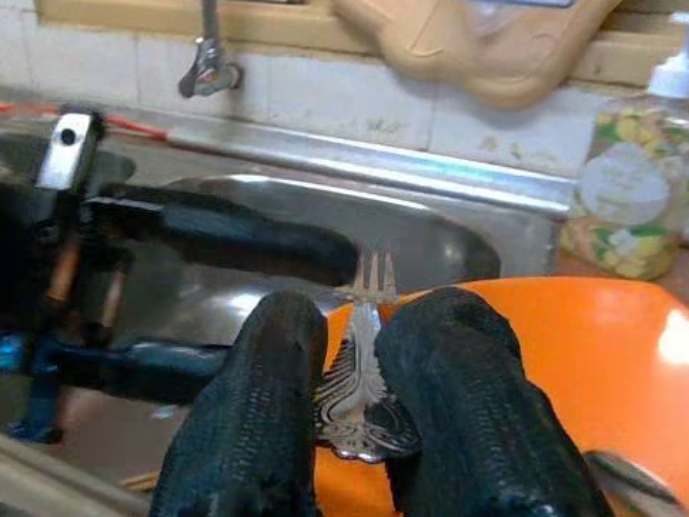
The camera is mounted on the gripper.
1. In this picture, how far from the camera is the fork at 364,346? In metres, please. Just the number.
0.105
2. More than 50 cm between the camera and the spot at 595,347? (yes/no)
no
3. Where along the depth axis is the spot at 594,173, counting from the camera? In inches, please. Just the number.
17.6
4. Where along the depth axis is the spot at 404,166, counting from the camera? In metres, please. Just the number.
0.597
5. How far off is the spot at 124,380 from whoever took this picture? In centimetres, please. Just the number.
15.4
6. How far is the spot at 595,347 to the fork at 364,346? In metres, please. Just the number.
0.208
